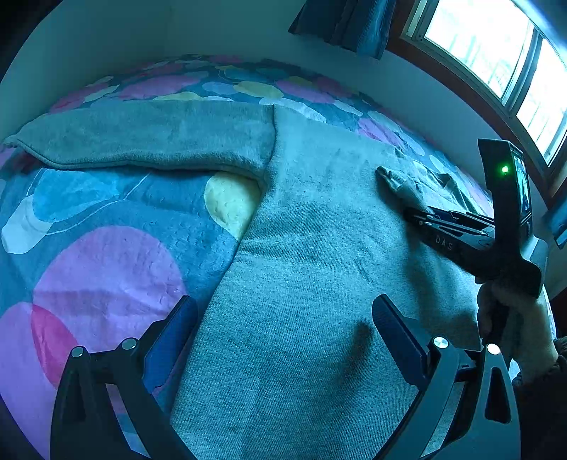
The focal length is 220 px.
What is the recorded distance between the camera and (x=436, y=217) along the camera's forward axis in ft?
0.608

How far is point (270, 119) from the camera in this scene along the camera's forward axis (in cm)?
25.0

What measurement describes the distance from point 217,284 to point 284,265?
4.3cm

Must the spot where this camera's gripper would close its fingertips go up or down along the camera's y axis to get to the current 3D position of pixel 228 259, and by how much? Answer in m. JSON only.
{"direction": "up", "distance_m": 0.021}

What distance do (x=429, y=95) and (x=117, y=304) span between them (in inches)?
34.00

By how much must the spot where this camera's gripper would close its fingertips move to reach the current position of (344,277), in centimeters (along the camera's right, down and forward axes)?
(4.0, -0.7, 0.8)

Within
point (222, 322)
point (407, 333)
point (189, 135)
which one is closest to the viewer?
point (407, 333)

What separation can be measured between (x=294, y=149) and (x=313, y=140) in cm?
5.4

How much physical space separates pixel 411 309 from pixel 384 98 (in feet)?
2.325

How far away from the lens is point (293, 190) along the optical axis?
180 mm

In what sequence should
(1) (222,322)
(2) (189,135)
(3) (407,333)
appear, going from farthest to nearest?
(2) (189,135), (1) (222,322), (3) (407,333)

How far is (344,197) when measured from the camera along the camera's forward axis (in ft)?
0.645

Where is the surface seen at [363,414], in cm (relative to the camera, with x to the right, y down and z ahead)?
(4.3, 9.6, 8.1)

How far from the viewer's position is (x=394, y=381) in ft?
0.314

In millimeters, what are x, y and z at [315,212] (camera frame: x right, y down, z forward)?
(25, -20, 171)

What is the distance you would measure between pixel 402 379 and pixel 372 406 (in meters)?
0.027

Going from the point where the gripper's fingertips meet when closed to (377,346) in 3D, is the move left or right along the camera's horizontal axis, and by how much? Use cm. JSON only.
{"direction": "right", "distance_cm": 5.6}

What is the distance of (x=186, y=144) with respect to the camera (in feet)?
0.579

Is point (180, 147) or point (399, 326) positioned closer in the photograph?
point (399, 326)

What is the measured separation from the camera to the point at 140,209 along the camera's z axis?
0.133m

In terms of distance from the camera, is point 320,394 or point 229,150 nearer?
point 320,394

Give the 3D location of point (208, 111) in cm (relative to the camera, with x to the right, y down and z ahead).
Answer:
(-9.7, -16.2, 23.3)

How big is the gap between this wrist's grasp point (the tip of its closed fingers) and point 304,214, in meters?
0.065

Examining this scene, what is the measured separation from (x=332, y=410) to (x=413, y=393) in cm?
6.0

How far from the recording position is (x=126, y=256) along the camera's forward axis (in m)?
0.108

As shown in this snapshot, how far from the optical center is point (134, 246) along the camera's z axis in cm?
11.4
